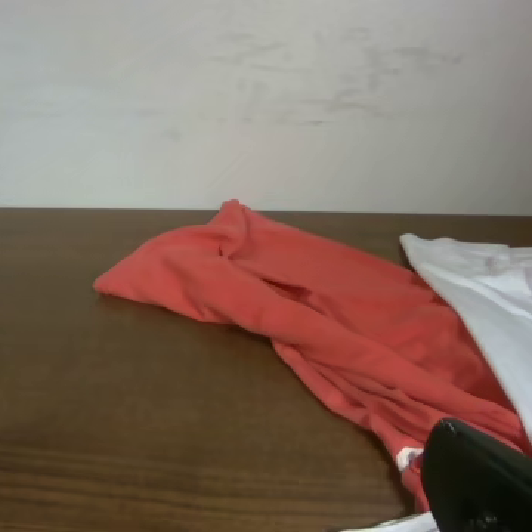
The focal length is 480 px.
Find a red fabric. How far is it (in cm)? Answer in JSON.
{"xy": [370, 337], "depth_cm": 38.0}
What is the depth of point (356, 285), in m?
0.45
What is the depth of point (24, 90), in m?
0.57
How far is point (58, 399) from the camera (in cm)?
33.9
